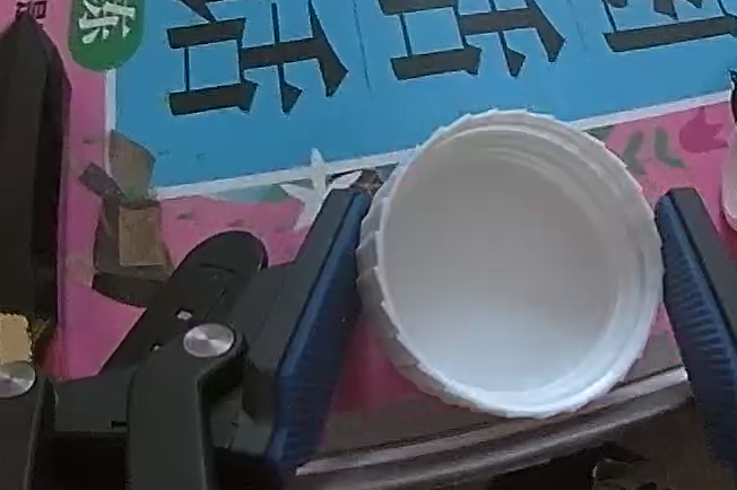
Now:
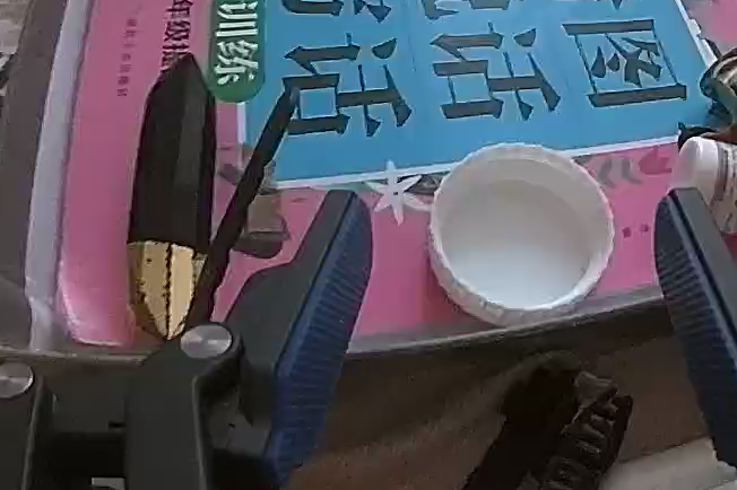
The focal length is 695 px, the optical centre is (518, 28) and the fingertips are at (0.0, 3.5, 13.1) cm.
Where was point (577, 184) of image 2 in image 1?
[594, 173]
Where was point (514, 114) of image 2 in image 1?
[498, 68]
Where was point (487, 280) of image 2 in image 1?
[458, 339]
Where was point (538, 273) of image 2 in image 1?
[537, 324]
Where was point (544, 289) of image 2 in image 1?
[545, 348]
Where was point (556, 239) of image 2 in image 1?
[564, 268]
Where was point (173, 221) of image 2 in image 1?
out of view
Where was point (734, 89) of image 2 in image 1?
out of view
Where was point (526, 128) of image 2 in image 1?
[515, 88]
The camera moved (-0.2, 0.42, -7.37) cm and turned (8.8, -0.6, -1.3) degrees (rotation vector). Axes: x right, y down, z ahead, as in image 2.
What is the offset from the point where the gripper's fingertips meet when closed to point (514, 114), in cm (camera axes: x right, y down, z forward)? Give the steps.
Same point in image 1: (498, 68)
Lens distortion: small
Without the rotation = (498, 68) rotated by (-8.8, 0.6, 1.3) degrees = (503, 176)
Shift in y = 176 - 114 = 62 px
Pixels from centre = 176 - 28 = 148 px
Depth = (focal length × move down - pixels from centre × move ahead) / shift = (695 × 0.42 - 148 × (-7.37)) / 62 = (291.9 - (-1090.76)) / 62 = 1382.66 / 62 = 22.3 cm
Right of the camera = (x - centre x) × depth / focal length = (514 - 518) × 22.3 / 695 = -0.1 cm
Down from the camera = (y - centre y) × depth / focal length = (114 - 28) × 22.3 / 695 = 2.8 cm
From the fingertips = (right, down, depth) - fingertips = (-0.1, 2.8, 22.3) - (0.0, 3.5, 13.1) = (-0.1, -0.7, 9.2) cm
Would closing now pinch that exact spot? no
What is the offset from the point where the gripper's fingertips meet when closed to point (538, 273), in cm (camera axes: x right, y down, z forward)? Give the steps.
Same point in image 1: (537, 324)
Lens distortion: large, but it mostly cancels out here
Without the rotation = (537, 324) rotated by (-8.8, 0.6, 1.3) degrees = (538, 461)
Shift in y = 461 - 273 = 188 px
Pixels from centre = 461 - 28 = 433 px
Depth = (focal length × move down - pixels from centre × move ahead) / shift = (695 × 0.42 - 433 × (-7.37)) / 188 = (291.9 - (-3191.21)) / 188 = 3483.11 / 188 = 18.5 cm
Right of the camera ≈ 0.6 cm
Down from the camera ≈ 6.8 cm
From the fingertips = (right, down, depth) - fingertips = (0.6, 6.8, 18.5) - (0.0, 3.5, 13.1) = (0.6, 3.3, 5.4) cm
Would closing now pinch that exact spot? no
